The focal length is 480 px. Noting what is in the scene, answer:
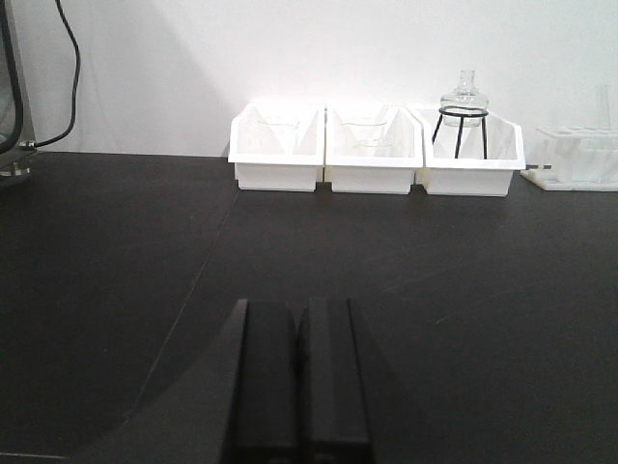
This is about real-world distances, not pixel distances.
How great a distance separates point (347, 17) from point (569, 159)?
1.503 ft

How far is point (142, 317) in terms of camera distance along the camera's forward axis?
449 mm

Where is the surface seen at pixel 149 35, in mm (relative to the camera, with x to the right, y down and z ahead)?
(-281, -328, 894)

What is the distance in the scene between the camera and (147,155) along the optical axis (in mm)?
979

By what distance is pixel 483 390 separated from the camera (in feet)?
1.22

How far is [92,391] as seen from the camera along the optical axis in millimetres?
360

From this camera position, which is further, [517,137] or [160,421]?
[517,137]

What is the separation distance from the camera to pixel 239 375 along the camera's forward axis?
0.282 feet

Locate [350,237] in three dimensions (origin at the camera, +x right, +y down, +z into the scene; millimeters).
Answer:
(65, 34, 623)

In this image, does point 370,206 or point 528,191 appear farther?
point 528,191

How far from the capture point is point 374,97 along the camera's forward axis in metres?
0.93

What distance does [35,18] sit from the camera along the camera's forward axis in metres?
0.89

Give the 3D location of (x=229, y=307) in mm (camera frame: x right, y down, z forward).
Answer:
(-69, 94, 467)

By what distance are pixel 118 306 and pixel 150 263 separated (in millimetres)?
90

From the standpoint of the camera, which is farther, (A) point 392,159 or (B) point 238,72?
(B) point 238,72

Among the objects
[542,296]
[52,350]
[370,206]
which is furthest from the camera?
[370,206]

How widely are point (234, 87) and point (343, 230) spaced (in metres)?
0.43

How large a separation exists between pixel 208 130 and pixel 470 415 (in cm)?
75.5

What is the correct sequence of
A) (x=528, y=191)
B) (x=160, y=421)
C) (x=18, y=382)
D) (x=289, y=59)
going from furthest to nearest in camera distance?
(x=289, y=59)
(x=528, y=191)
(x=18, y=382)
(x=160, y=421)

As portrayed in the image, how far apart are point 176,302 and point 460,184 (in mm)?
497

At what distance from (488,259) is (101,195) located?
0.57 metres

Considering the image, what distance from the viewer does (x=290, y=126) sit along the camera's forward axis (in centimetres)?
90.4

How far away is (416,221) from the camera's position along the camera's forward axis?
0.68m
